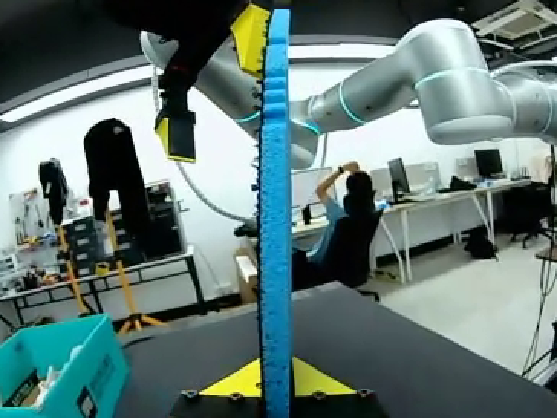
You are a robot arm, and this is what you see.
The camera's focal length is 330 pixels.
Camera-to-point (253, 58) range? Reply in plain English.
Measured from the camera, point (253, 58) is 0.15 m away.

Tell me the distance from the camera to point (48, 60). Reply in plain English.
From where the picture was taken, point (48, 60) is about 2.45 m away.

What distance is point (71, 114) from the camera at? Reply in plain English.
Judging by eye, point (71, 114) is 2.93 m from the camera.

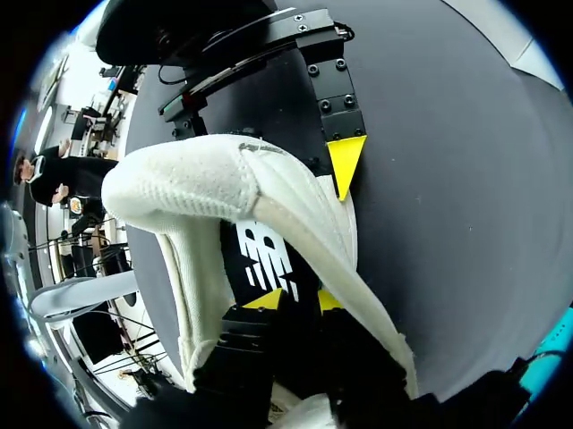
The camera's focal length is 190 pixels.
Camera-to-point (300, 131) range? Reply in plain English.
Measured from the camera, point (300, 131) is 0.13 m away.

Tell me the distance from the camera to point (203, 323). Reply in plain English.
From where the picture was taken, point (203, 323) is about 0.07 m away.

What distance is point (419, 352) from the camera at? Reply in plain English.
Judging by eye, point (419, 352) is 0.11 m from the camera.

